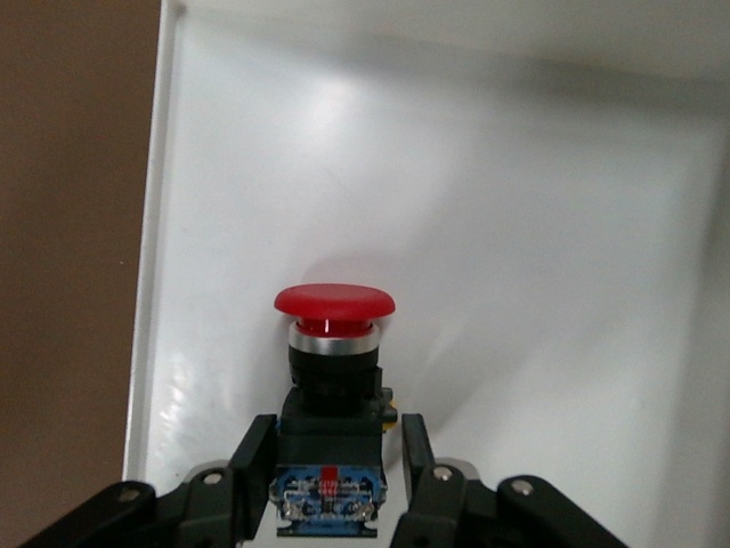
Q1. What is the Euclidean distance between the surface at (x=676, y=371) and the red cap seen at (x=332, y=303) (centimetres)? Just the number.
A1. 14.3

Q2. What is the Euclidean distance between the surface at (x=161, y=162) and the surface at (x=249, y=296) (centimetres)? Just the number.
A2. 5.6

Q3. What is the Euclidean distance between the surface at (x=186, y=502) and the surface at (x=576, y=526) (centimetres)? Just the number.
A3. 8.9

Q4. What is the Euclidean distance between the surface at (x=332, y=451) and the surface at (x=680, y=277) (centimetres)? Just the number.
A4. 14.8

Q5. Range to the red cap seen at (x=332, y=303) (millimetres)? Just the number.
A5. 133

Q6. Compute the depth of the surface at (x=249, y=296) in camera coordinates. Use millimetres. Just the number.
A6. 162

